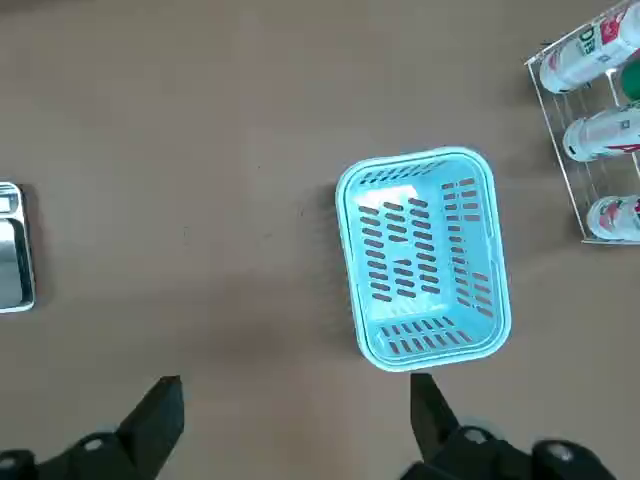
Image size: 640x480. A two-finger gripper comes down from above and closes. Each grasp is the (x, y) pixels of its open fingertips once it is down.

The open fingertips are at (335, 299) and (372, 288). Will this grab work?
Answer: Yes

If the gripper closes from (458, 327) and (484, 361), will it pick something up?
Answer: Yes

